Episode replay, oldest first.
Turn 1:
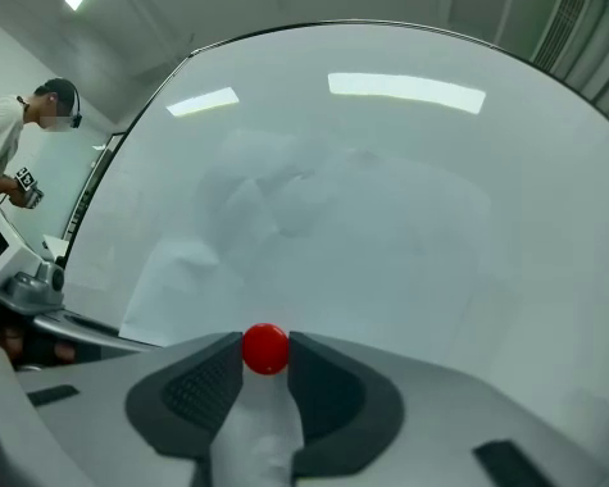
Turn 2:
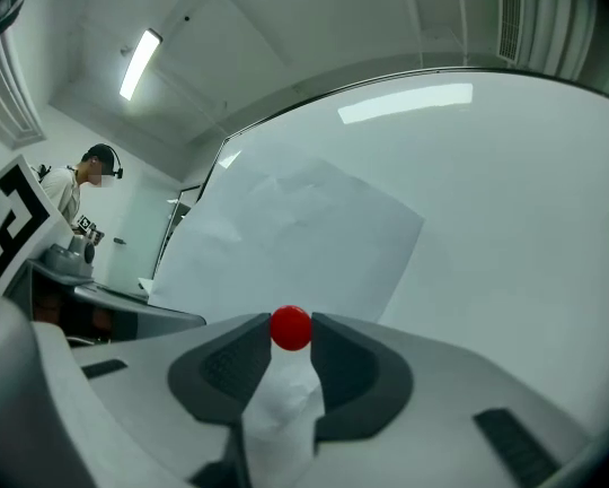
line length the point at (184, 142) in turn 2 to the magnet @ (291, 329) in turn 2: 161.6 inches.
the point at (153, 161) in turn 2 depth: 90.2 inches.
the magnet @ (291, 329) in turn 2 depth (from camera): 4.3 inches.
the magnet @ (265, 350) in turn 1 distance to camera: 4.1 inches.
